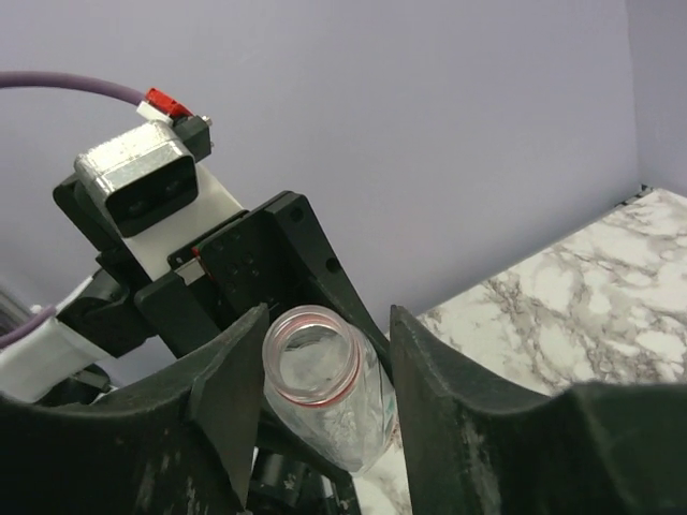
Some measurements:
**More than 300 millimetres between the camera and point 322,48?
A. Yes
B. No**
A. Yes

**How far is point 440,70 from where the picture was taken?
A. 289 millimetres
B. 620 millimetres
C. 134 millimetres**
B. 620 millimetres

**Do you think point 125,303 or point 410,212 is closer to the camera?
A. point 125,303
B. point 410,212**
A. point 125,303

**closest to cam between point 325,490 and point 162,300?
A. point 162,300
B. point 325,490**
A. point 162,300

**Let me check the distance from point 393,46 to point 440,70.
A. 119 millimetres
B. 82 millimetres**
B. 82 millimetres

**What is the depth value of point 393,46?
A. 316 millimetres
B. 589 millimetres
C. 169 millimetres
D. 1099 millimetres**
B. 589 millimetres

